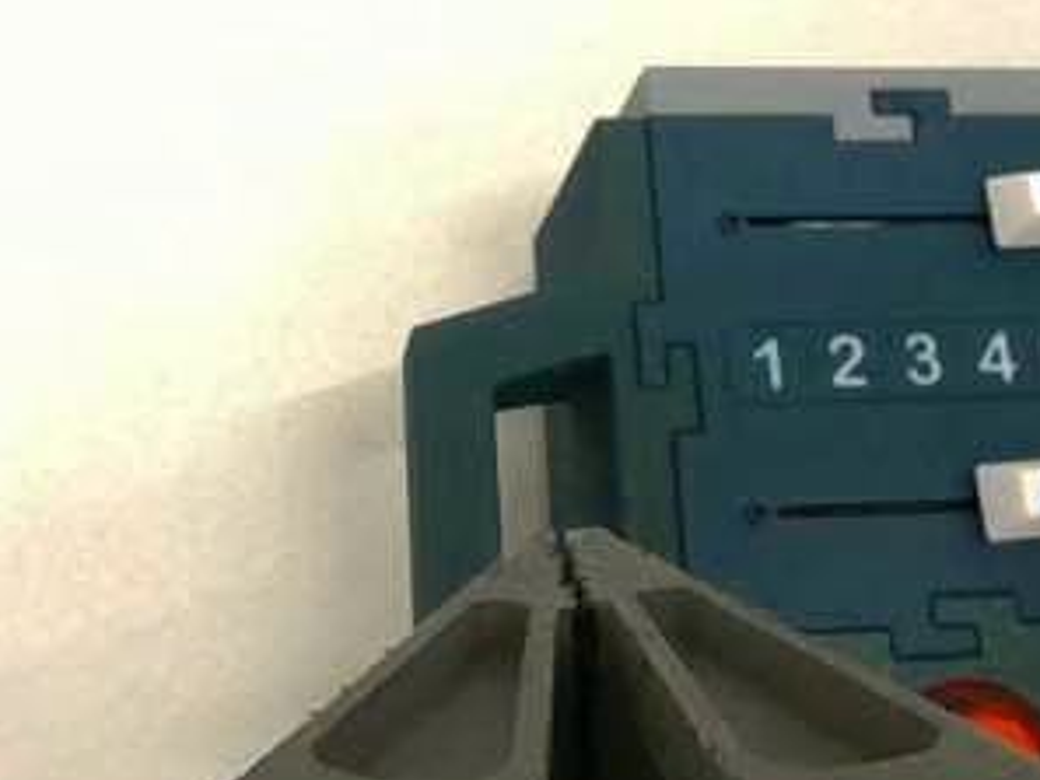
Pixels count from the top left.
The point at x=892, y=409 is 3.3 in above the table.
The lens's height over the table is 13.8 in.
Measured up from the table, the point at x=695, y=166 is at 3.3 in.
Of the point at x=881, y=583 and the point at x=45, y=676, the point at x=45, y=676 is lower.
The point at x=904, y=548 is 3.3 in above the table.
